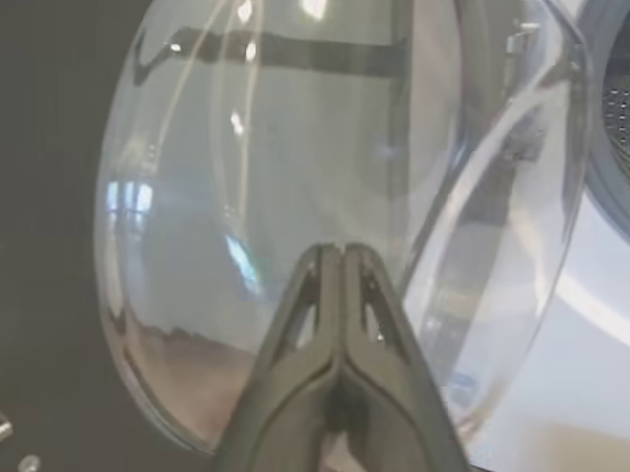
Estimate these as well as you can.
sensor-to-spot at pixel 582,364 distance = 62 cm
estimated depth of the spot at pixel 599,321 = 59 cm
distance camera to the spot at pixel 554,416 = 66 cm
depth of the spot at pixel 619,393 = 61 cm
Euclidean distance the spot at pixel 554,416 to the spot at pixel 599,321 = 13 cm
